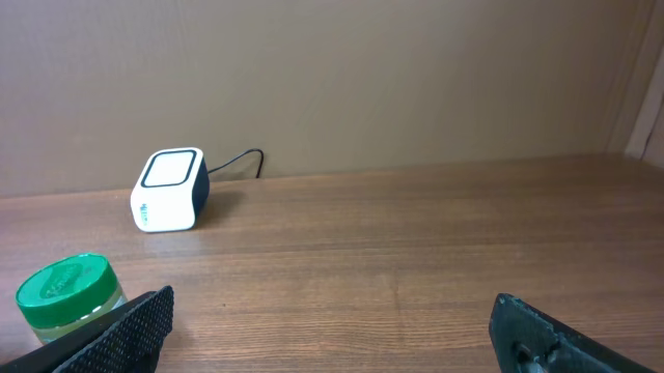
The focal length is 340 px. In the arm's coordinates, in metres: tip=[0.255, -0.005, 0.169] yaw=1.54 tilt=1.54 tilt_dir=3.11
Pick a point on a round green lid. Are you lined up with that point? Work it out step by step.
Round green lid: pixel (73, 286)
Where the gripper would land if it went straight down: below the image
Gap right in the image ≈ -0.212 m
Gap up in the image ≈ 0.133 m
Image right, in the arm's axes = (cos(yaw), sin(yaw)) = (cos(1.54), sin(1.54)) = (0.031, 1.000)
Image up, in the arm's axes = (-sin(yaw), cos(yaw)) = (-1.000, 0.031)
Move = gap right * image right + gap up * image up = -0.212 * (0.031, 1.000) + 0.133 * (-1.000, 0.031) = (-0.140, -0.208) m
Goal = tip + move = (0.255, -0.005) + (-0.140, -0.208) = (0.115, -0.213) m
Distance to move = sqrt((-0.140)^2 + (-0.208)^2) = 0.251 m
Lined up (within 0.02 m)? 0.251 >= 0.02, so no
